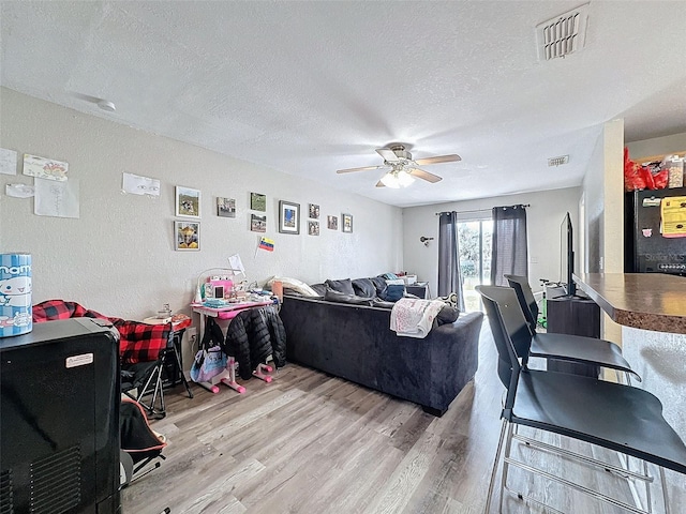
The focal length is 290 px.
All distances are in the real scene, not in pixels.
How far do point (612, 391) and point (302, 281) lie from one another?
11.8 ft

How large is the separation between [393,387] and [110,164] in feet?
10.1

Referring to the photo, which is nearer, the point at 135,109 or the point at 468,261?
the point at 135,109

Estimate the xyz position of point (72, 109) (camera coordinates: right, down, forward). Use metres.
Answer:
(-2.11, -1.15, 2.28)

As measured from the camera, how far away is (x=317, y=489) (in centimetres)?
156

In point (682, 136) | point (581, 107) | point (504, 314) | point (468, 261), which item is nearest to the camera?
point (504, 314)

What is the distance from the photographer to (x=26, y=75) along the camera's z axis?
1850mm

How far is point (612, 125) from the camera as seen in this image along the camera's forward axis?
2477mm

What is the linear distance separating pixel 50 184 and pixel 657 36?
392 centimetres

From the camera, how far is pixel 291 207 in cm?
413

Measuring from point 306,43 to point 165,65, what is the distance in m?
0.90

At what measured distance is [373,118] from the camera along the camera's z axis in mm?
2430

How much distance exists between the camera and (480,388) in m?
2.76

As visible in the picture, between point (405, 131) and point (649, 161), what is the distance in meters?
2.26

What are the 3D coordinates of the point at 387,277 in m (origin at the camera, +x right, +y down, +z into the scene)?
(0.89, 0.42, 5.86)

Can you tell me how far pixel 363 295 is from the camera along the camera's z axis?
16.3 ft

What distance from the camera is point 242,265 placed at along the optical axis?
353cm

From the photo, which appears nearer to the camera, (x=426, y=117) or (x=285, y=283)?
(x=426, y=117)

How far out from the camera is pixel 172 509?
4.71 feet

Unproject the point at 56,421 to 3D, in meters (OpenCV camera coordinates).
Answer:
(-0.74, 0.43, 0.76)

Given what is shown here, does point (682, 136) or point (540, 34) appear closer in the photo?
point (540, 34)

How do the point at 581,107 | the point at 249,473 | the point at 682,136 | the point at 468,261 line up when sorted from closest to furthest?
1. the point at 249,473
2. the point at 581,107
3. the point at 682,136
4. the point at 468,261

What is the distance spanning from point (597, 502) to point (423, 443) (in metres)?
0.87
